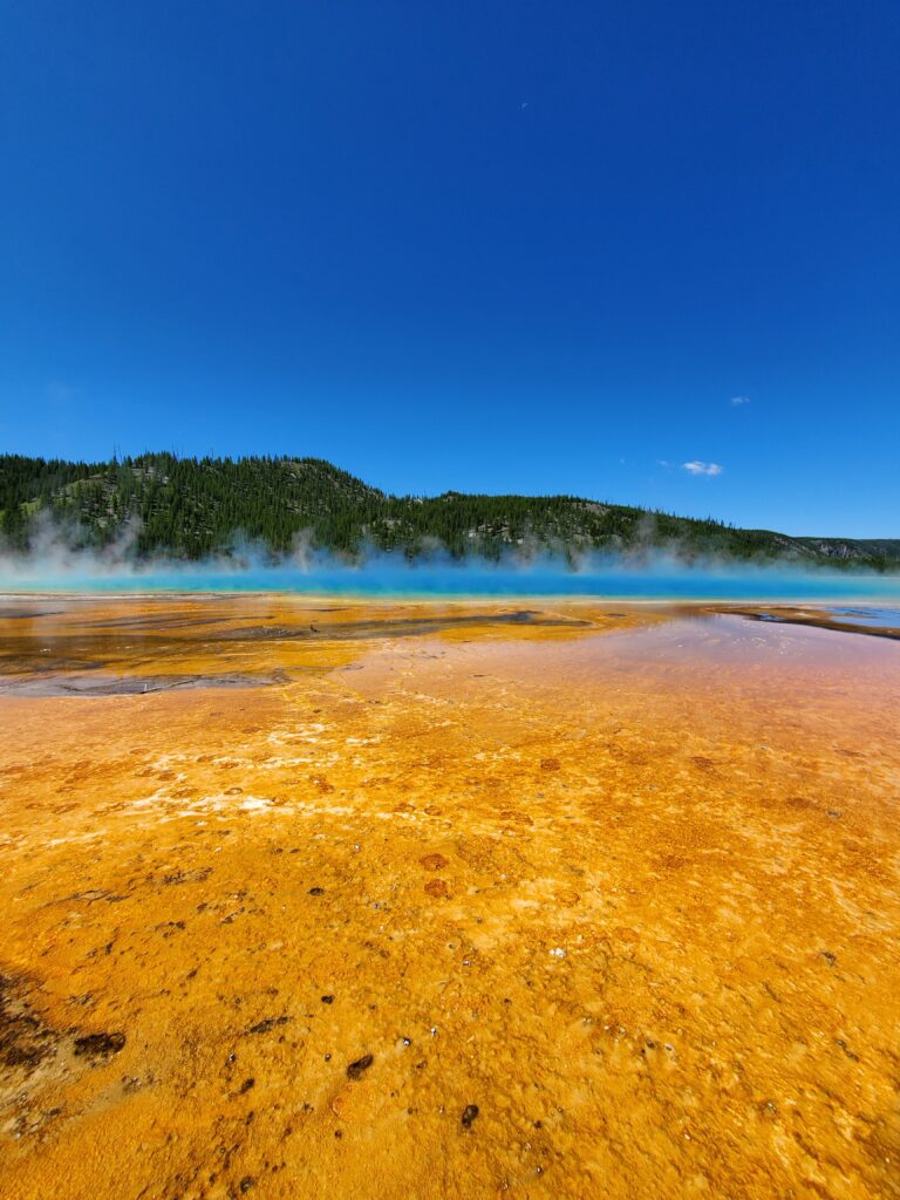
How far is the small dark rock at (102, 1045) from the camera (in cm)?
207.4
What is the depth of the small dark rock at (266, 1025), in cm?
220.5
